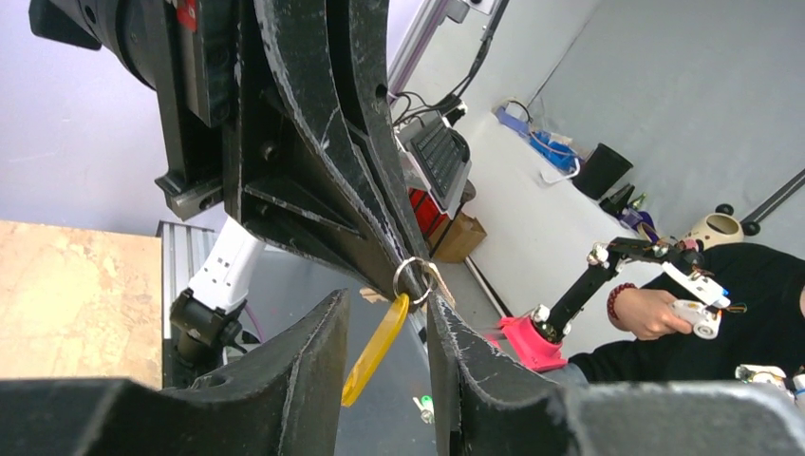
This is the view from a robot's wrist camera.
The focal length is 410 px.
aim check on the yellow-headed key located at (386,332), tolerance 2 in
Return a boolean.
true
